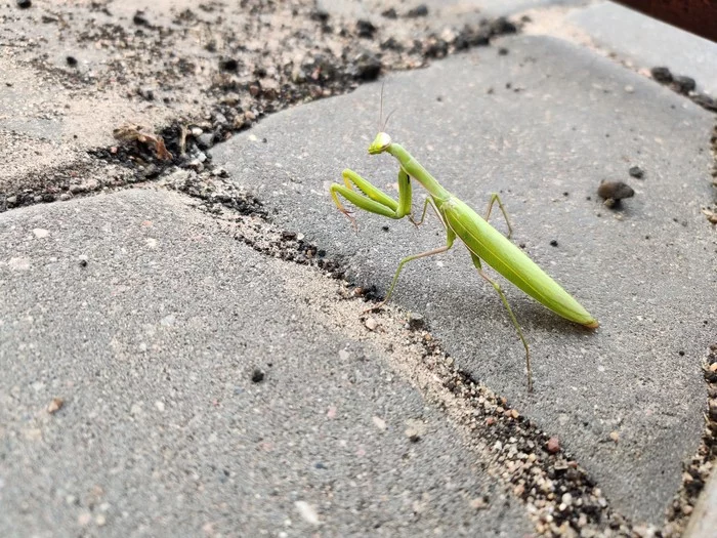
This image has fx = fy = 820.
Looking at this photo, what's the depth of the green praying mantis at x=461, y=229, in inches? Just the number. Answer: 6.9
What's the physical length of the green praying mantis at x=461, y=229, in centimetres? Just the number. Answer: 6.3
